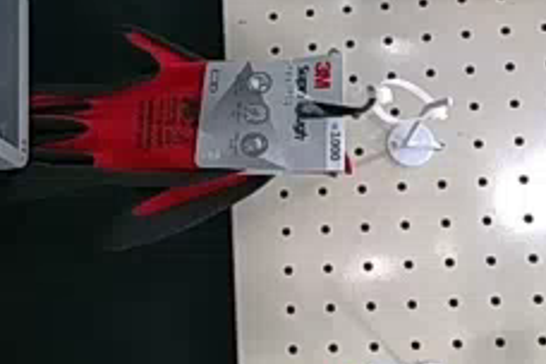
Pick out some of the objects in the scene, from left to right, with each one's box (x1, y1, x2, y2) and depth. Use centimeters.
- red and black glove: [31, 29, 271, 249]; 31.7 cm
- white pegboard hook: [374, 79, 453, 168]; 38.5 cm

